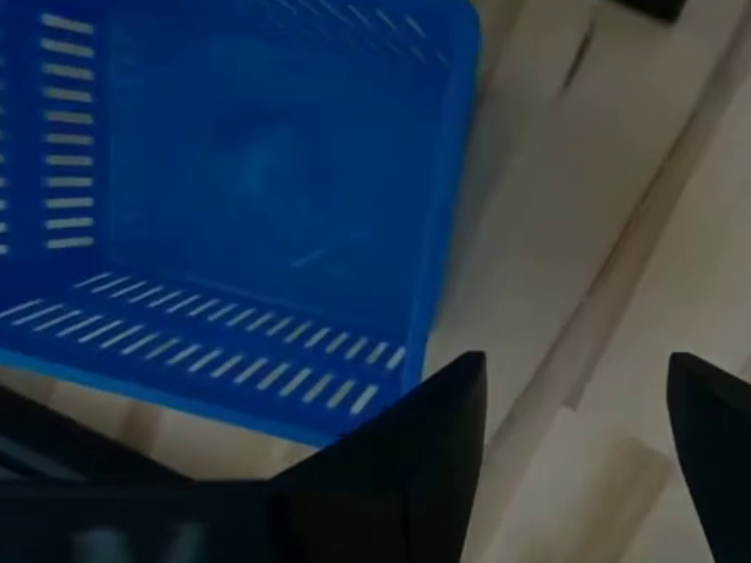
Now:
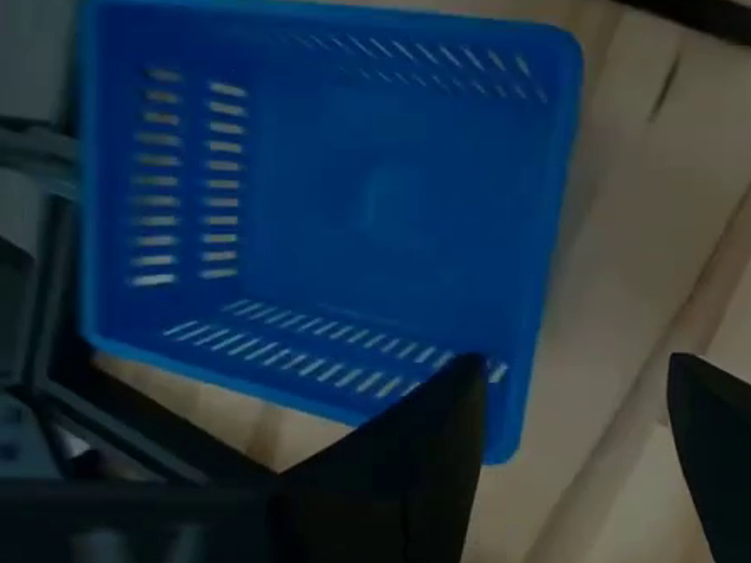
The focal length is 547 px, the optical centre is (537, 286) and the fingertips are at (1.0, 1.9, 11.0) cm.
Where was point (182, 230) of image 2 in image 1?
[17, 192]
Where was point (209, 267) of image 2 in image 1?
[57, 235]
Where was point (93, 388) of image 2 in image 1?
out of view
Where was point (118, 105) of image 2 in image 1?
out of view
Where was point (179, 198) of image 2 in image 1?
[10, 154]
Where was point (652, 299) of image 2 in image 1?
[564, 275]
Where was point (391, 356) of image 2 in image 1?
[277, 339]
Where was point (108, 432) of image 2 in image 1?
out of view
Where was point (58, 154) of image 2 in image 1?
out of view
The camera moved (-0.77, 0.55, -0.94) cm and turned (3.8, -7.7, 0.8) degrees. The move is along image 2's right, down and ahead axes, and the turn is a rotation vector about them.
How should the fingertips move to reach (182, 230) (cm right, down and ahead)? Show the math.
Same point in image 1: (17, 192)
Lens distortion: small
Without the rotation = (17, 192) rotated by (-3.8, 7.7, -0.8) degrees = (144, 243)
Parallax in x = 144 − 182 = -38 px
Pixels from centre = 144 − 537 = -393 px
Depth = (focal length × move right − pixels from centre × move ahead) ÷ parallax = (547 × (-0.77) − (-393) × (-0.94)) ÷ (-38) = (-421.19 − 369.42) ÷ (-38) = -790.61 ÷ (-38) = 20.8 cm
Right of the camera = (x − centre x) × depth ÷ focal length = (182 − 537) × 20.8 ÷ 547 = -13.5 cm
Down from the camera = (y − centre y) × depth ÷ focal length = (230 − 286) × 20.8 ÷ 547 = -2.1 cm
Offset = (right, down, depth) − fingertips = (-13.5, -2.1, 20.8) − (1.0, 1.9, 11.0) = (-14.5, -4.0, 9.8) cm
Would closing now pinch that exact spot? no
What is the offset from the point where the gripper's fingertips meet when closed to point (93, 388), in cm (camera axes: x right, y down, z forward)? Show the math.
Same point in image 1: out of view, so can't triangulate
Depth ≈ 24.7 cm
Right of the camera ≈ -20.3 cm
Down from the camera ≈ 4.7 cm
Offset = (right, down, depth) − fingertips = (-20.3, 4.7, 24.7) − (1.0, 1.9, 11.0) = (-21.3, 2.8, 13.7) cm
Would closing now pinch that exact spot? no
